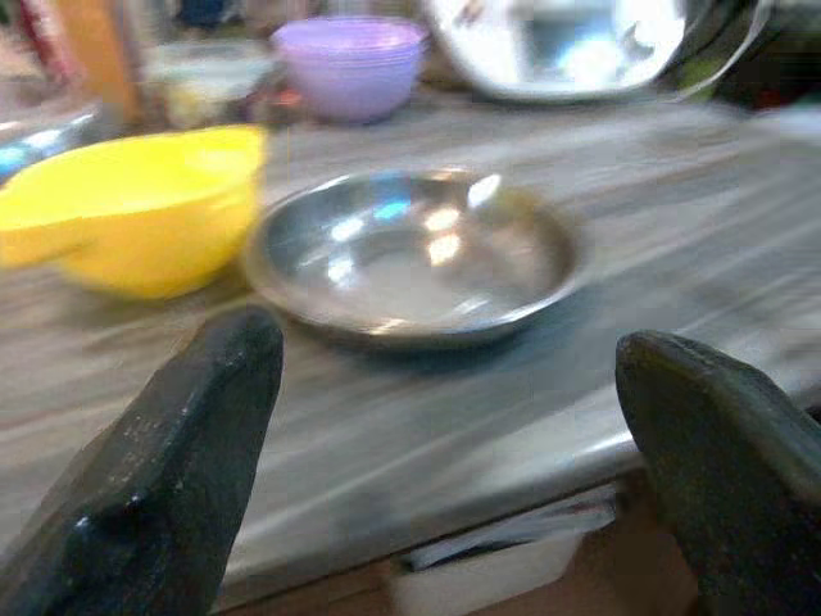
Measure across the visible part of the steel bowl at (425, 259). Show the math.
True size ≈ 15.0 cm
Opposite edges: (245, 266), (579, 254)
Size in the image = √((579 − 245)² + (266 − 254)²) = 334 px
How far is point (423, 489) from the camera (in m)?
0.170
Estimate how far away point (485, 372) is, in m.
0.215
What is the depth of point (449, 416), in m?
0.195
